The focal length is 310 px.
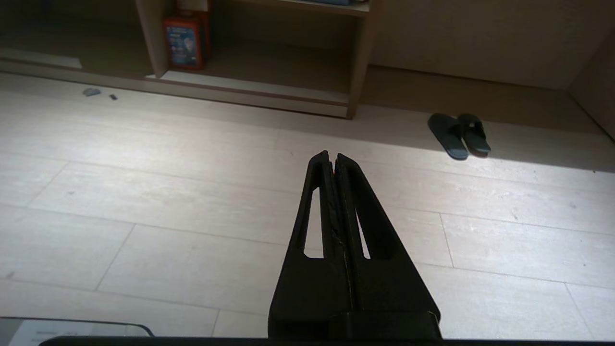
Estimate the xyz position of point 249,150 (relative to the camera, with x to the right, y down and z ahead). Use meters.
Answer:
(-0.215, -0.083, 1.113)

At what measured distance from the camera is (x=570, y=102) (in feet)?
5.192

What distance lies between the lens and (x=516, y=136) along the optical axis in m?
1.330

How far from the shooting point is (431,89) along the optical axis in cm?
154.3

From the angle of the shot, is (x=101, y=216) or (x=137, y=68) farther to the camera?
(x=137, y=68)

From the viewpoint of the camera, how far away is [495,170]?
1.167 metres

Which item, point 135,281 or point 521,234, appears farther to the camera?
point 521,234

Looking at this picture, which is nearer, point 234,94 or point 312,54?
point 234,94

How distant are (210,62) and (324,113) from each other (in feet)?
1.857

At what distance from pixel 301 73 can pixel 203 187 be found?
0.706 meters

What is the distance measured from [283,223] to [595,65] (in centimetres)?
171.1

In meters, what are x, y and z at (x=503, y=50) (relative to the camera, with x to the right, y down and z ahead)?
(0.973, -0.618, 1.545)

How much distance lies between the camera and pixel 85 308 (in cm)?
69.1

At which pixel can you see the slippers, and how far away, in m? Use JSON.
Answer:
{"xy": [458, 134], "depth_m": 1.263}

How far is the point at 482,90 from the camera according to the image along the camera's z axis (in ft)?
5.185

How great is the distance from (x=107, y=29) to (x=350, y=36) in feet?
3.923

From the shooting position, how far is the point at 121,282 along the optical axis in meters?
0.739

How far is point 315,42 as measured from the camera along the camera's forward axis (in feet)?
5.174
